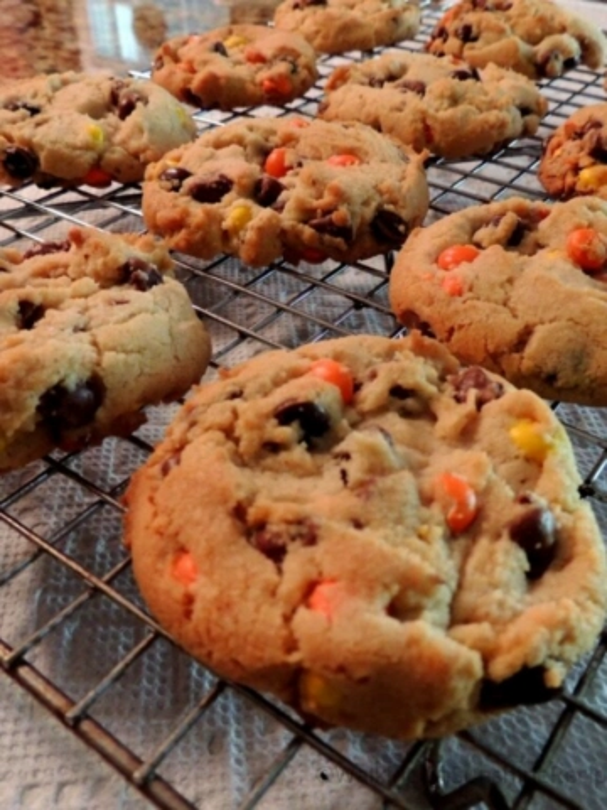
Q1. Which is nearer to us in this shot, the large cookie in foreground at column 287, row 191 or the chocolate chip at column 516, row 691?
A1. The chocolate chip is in front.

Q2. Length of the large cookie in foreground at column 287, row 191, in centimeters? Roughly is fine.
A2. 7 cm.

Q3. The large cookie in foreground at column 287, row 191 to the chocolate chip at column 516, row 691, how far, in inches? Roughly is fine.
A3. About 6 in, straight-line.

